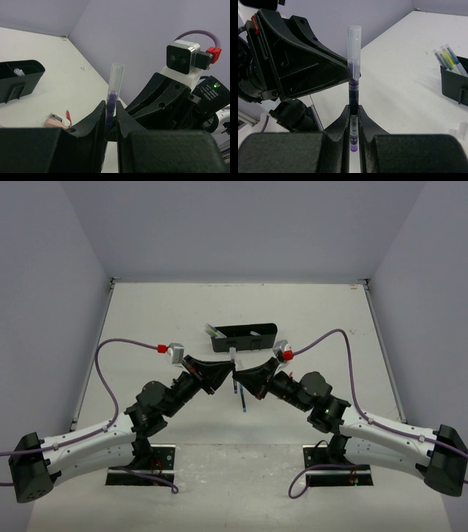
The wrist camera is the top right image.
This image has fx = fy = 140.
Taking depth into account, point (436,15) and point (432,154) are 31in apart.
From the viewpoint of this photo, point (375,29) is 30in away.
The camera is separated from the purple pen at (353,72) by 5in.
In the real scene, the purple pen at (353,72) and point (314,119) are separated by 18in, point to point.
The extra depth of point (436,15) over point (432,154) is 24in.
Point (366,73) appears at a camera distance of 23in.
